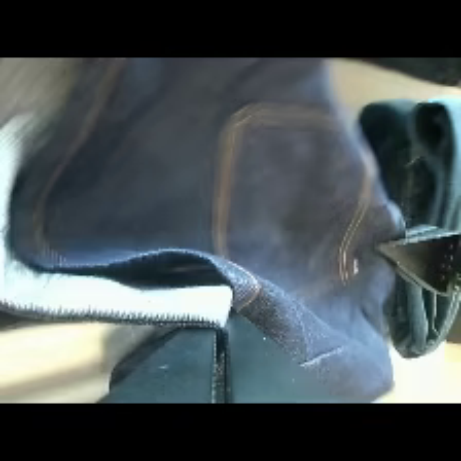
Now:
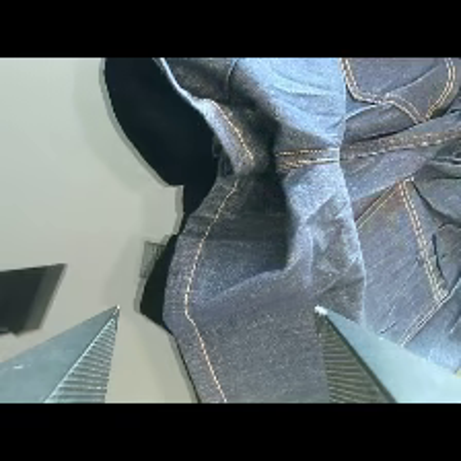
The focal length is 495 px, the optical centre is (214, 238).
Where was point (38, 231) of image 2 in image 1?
out of view
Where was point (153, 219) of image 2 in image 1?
out of view
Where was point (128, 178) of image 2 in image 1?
out of view
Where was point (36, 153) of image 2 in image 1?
out of view
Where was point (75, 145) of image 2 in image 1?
out of view
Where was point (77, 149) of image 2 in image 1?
out of view
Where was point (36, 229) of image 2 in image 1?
out of view
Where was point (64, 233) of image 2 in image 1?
out of view
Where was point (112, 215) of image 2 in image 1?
out of view
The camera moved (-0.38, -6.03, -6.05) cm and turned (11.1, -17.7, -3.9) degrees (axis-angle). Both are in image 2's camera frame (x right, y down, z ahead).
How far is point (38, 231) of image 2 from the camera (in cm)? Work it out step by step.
In image 1: out of view, so can't triangulate
Depth ≈ 25.9 cm
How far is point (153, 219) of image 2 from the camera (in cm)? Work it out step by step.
In image 1: out of view, so can't triangulate
Depth ≈ 29.4 cm
